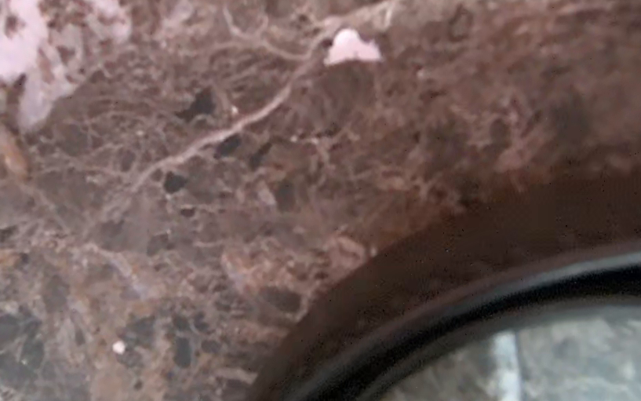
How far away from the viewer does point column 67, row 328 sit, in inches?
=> 4.0 inches.
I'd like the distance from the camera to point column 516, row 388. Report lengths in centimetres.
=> 9.2 centimetres.
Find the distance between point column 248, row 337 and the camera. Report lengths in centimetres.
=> 9.7 centimetres.
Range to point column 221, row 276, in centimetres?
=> 9.7 centimetres.
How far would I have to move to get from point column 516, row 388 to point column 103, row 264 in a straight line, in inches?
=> 3.1 inches.
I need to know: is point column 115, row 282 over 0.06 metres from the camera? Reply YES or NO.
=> YES.
